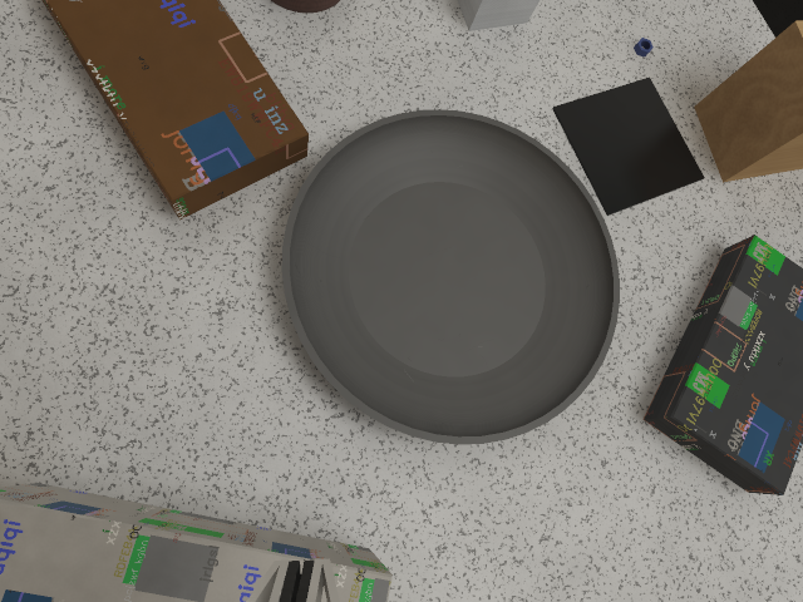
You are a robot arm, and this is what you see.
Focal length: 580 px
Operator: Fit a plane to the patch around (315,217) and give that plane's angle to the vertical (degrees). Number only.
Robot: 59
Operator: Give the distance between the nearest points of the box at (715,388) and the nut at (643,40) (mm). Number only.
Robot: 132
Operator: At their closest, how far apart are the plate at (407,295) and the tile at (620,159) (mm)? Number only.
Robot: 24
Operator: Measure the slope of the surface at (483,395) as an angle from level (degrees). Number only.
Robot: 22
